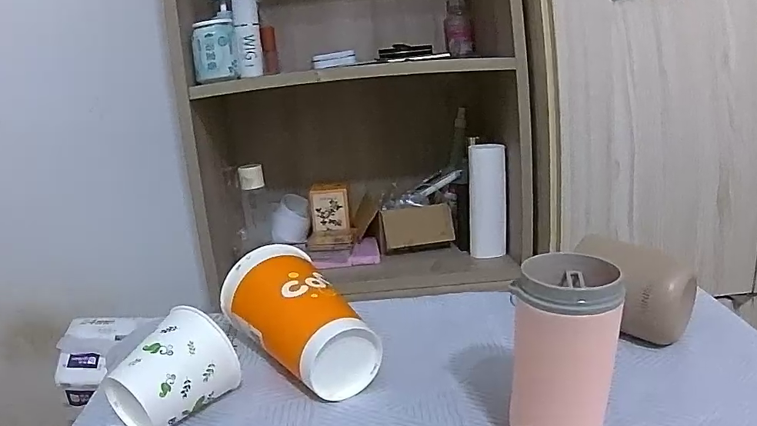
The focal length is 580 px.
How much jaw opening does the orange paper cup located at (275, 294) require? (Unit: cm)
6.8
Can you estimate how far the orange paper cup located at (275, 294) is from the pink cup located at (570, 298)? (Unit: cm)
22.9
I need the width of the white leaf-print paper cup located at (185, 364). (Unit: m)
0.063
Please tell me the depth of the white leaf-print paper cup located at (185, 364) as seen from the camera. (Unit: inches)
15.1
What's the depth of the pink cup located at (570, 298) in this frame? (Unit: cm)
27.1
